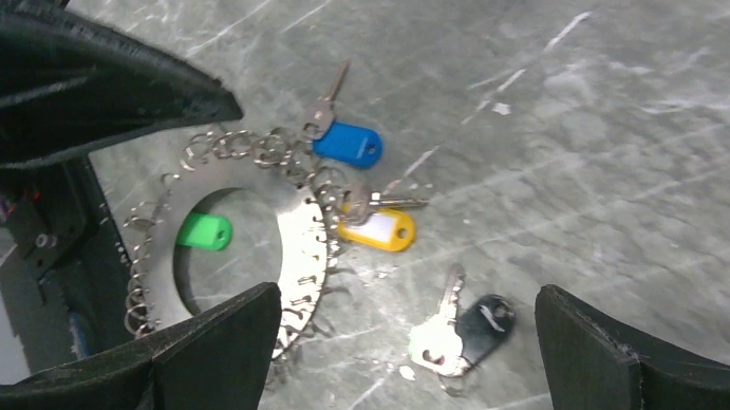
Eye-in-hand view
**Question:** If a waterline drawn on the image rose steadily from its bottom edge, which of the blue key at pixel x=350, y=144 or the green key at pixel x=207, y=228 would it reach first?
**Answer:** the green key

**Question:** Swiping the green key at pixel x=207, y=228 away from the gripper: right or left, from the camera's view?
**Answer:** left

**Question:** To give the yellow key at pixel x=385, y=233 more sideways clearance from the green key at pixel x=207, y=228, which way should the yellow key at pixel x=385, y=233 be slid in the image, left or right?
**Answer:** right

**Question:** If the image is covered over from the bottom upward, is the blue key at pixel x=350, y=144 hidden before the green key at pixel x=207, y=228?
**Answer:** no

